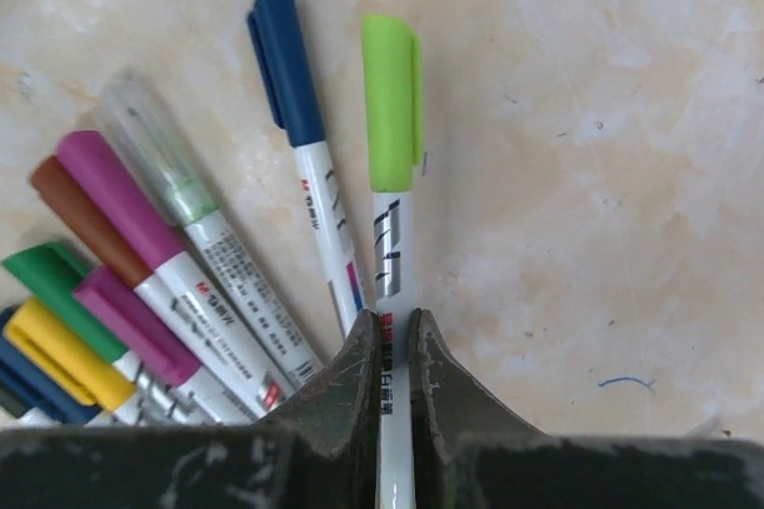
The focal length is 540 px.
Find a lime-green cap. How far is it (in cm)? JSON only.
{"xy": [392, 99], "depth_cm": 13.1}
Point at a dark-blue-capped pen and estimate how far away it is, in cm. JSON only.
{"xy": [289, 59], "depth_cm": 14.6}
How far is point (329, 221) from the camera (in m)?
0.158
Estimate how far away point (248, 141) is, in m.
0.160
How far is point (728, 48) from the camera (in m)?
0.167
